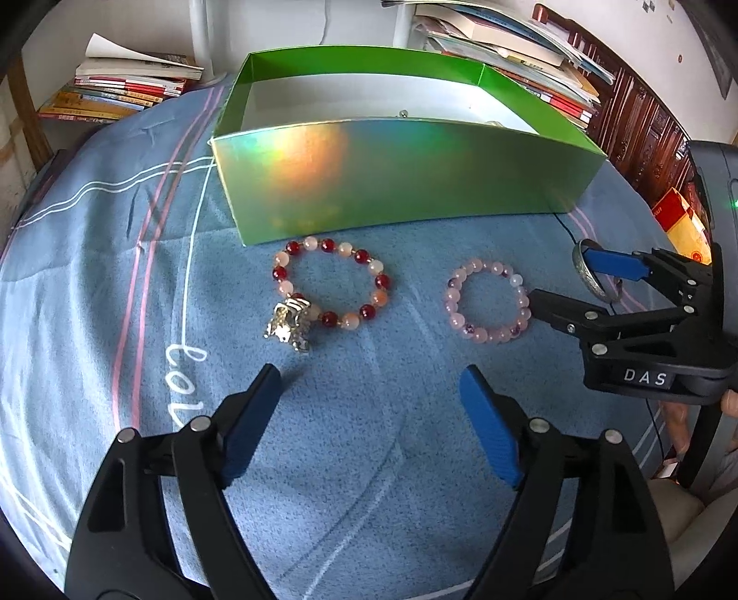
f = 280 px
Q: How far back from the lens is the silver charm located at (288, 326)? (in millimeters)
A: 119
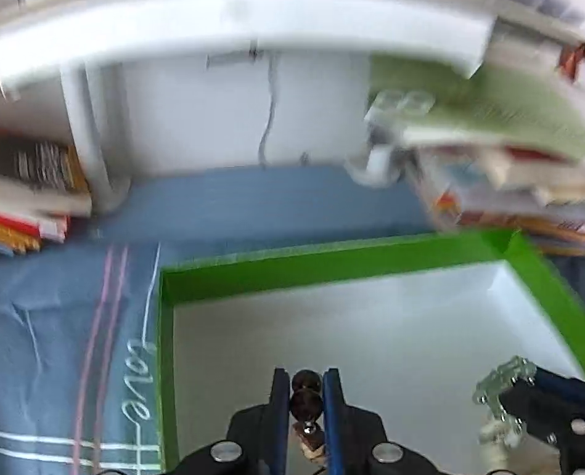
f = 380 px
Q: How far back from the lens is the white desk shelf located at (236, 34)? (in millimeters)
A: 147
